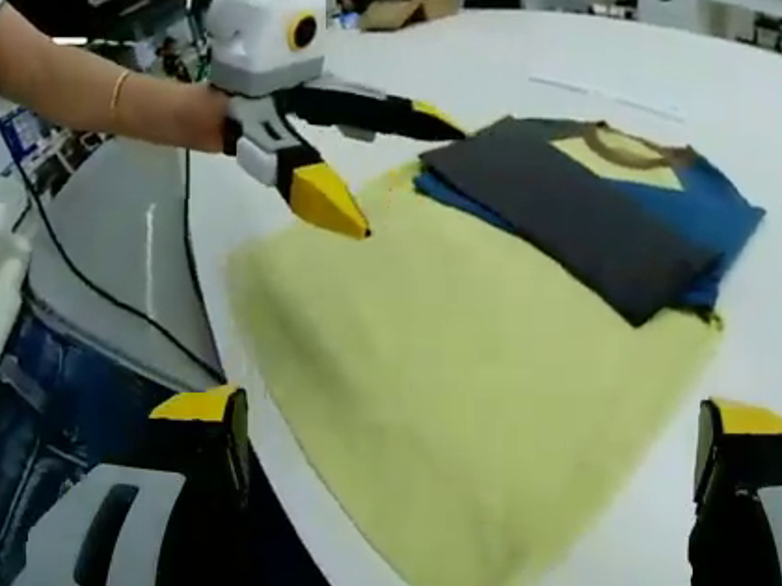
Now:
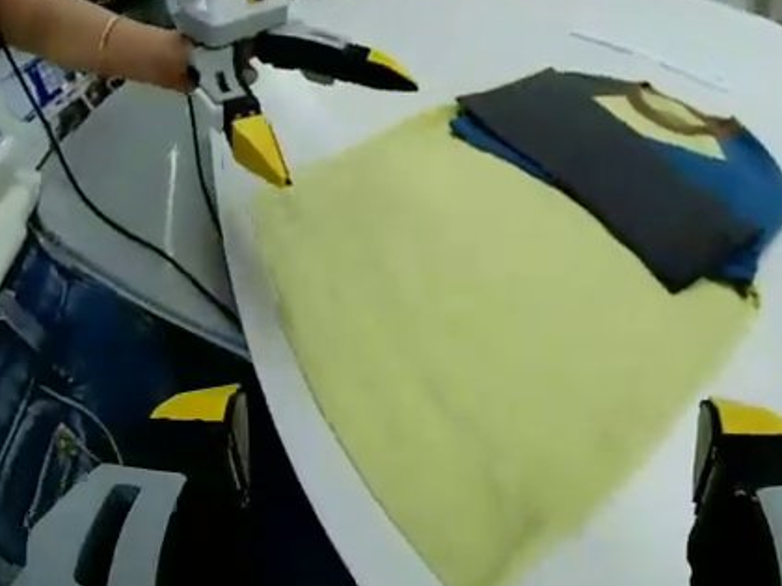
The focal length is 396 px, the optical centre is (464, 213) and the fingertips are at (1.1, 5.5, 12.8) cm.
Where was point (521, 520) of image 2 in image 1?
[505, 551]
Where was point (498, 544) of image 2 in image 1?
[483, 573]
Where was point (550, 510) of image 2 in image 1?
[532, 540]
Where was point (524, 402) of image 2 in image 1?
[499, 440]
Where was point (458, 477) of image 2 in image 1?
[441, 511]
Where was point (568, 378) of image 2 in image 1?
[540, 415]
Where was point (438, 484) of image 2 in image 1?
[422, 518]
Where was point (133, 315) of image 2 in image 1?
[126, 379]
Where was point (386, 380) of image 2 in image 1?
[366, 425]
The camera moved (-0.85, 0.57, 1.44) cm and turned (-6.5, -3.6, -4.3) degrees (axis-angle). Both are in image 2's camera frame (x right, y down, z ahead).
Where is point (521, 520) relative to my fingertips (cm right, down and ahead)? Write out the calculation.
Match in image 1: (505, 551)
Lens distortion: too large to triangulate
Estimated depth ~ 14.0 cm
Right of the camera ~ 2.6 cm
Down from the camera ~ 14.1 cm
From the fingertips = (right, down, depth) - fingertips = (2.6, 14.1, 14.0) - (1.1, 5.5, 12.8) = (1.5, 8.6, 1.2) cm
Would the fingertips close on that exact spot? no
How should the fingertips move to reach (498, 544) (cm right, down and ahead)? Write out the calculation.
Match in image 1: (483, 573)
Lens distortion: too large to triangulate
Estimated depth ~ 13.3 cm
Right of the camera ~ 1.5 cm
Down from the camera ~ 15.1 cm
From the fingertips = (right, down, depth) - fingertips = (1.5, 15.1, 13.3) - (1.1, 5.5, 12.8) = (0.4, 9.6, 0.5) cm
Would the fingertips close on that exact spot? no
